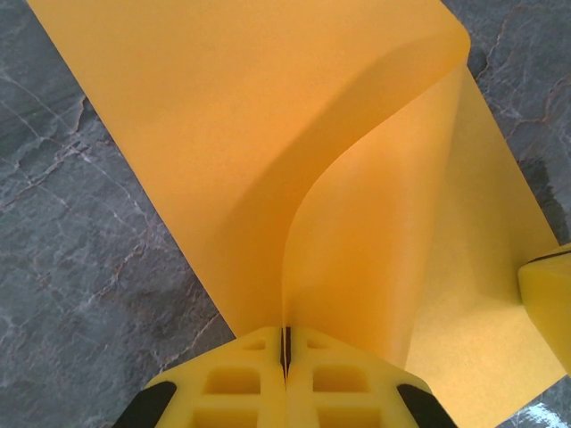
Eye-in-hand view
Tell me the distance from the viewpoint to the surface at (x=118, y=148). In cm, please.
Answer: 8.8
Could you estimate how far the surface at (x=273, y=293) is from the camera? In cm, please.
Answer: 9.4
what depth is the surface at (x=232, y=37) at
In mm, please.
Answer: 91
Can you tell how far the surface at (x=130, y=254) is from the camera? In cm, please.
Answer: 8.9
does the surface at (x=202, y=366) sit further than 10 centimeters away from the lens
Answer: No.
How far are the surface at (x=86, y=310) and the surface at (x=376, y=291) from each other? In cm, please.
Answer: 7.6
